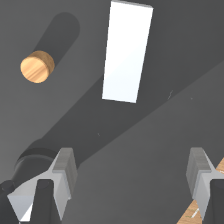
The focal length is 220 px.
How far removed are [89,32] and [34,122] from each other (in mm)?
166

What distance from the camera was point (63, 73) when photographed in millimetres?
312

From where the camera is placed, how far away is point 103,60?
29.9cm

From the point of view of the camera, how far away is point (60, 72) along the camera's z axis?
0.311 metres

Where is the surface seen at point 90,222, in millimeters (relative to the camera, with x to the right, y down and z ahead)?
(-46, 242, 488)

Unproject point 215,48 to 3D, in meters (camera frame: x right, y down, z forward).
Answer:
(0.137, -0.084, 0.280)

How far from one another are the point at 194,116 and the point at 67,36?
21.7cm

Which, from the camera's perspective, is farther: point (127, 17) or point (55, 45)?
point (55, 45)

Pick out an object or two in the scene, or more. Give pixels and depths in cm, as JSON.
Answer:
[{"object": "cylinder", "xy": [37, 66], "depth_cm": 27.8}, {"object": "block", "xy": [125, 50], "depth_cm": 26.0}]

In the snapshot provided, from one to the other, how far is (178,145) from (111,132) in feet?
0.379

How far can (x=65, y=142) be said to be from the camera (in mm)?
375

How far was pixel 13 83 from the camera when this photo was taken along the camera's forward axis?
0.324 metres

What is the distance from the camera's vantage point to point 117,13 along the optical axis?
240 millimetres

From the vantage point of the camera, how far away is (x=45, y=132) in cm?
36.6

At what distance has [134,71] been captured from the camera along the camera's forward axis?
272 mm

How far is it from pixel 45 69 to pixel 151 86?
14.5 cm

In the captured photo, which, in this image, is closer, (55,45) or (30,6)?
(30,6)
